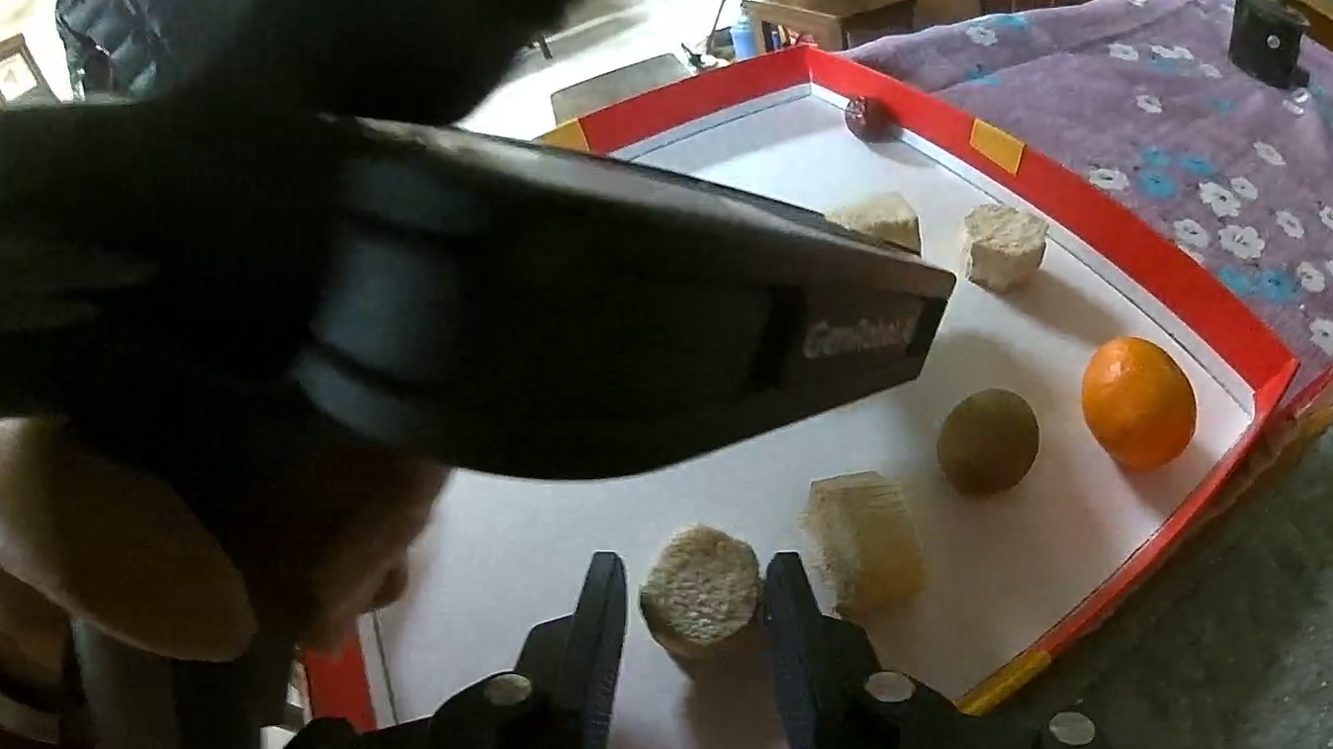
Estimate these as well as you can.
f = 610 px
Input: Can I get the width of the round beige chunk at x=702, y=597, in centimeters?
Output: 2.7
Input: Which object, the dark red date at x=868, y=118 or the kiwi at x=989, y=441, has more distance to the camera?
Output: dark red date
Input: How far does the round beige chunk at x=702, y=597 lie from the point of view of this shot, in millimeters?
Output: 116
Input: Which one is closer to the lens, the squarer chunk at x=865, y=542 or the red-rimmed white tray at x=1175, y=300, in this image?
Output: squarer chunk
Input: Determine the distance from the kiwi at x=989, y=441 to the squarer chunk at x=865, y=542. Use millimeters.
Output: 41
